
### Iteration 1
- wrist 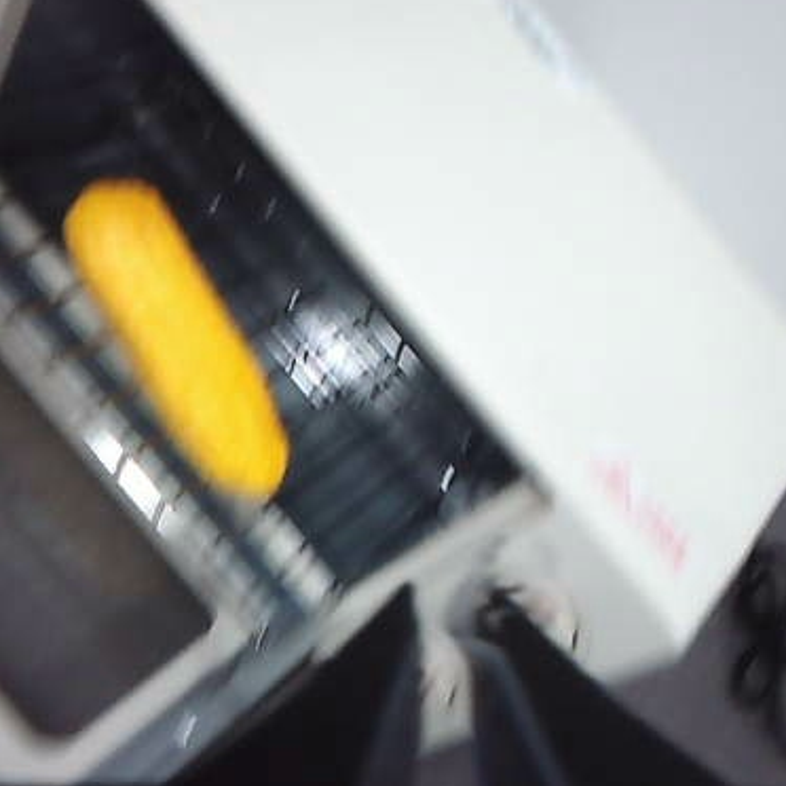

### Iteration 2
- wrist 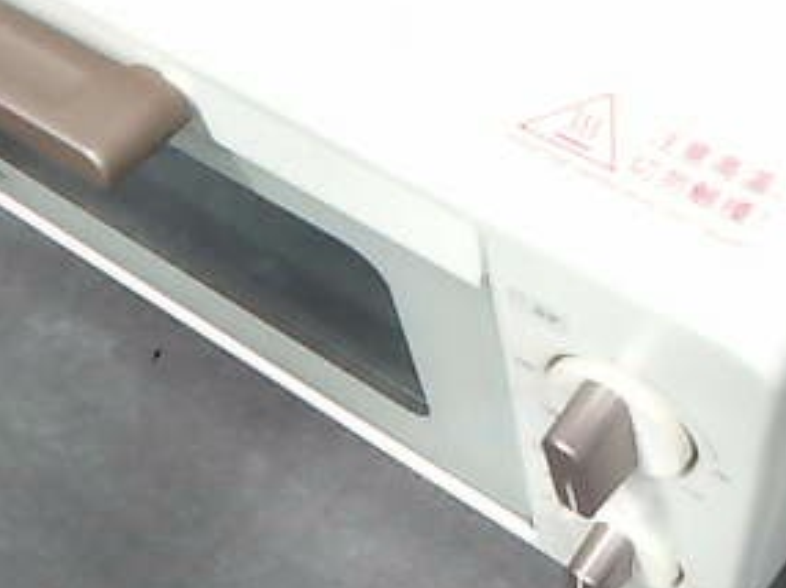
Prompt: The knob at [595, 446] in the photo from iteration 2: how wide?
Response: 2.3 cm

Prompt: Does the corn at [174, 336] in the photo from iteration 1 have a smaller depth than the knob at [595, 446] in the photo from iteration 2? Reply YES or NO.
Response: NO

